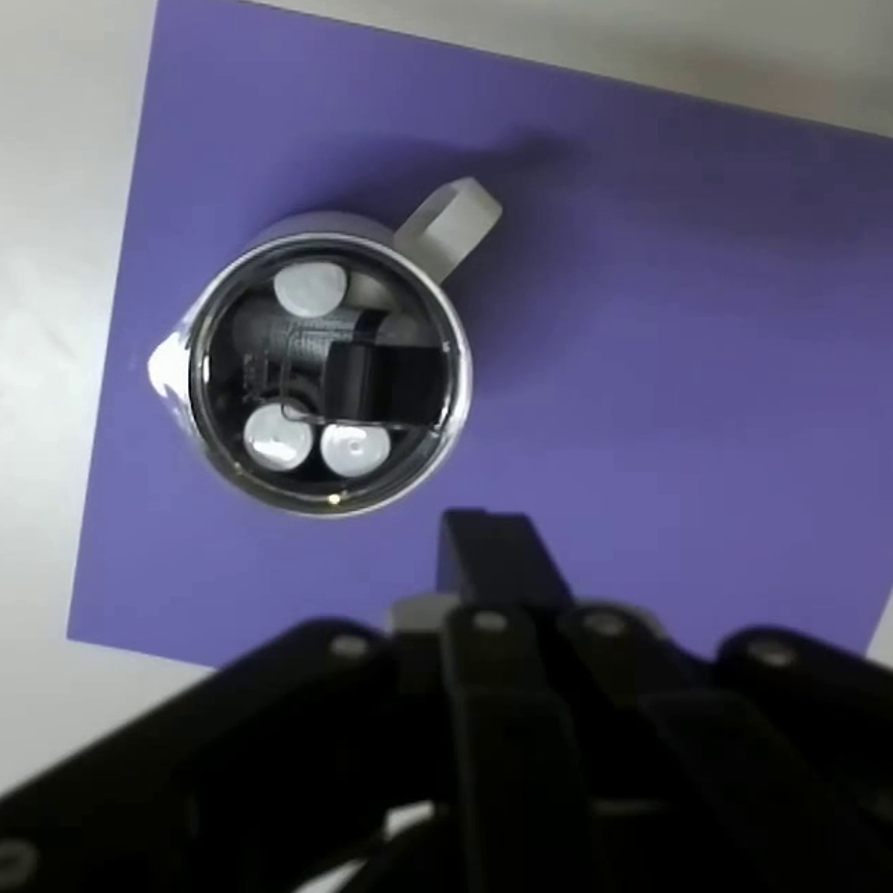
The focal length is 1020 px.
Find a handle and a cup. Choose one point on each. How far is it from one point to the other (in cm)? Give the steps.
Handle: at (453, 220), depth ≈ 29.5 cm
Cup: at (213, 375), depth ≈ 30.1 cm
Gap across the image ≈ 8.3 cm
Depth gap = 30.1 - 29.5 = 0.6 cm
Distance = √(gap across the image² + depth gap²) = √(8.3² + 0.6²) = 8.3 cm
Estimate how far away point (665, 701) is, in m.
0.104
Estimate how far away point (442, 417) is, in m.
0.298
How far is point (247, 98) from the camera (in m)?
0.363
